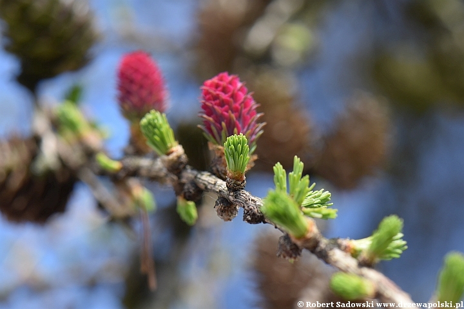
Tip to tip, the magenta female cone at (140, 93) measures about 2 centimeters.
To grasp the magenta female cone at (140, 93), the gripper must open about 1 centimeter.
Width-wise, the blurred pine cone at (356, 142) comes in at 2 centimeters.
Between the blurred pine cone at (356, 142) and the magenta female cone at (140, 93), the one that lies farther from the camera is the blurred pine cone.
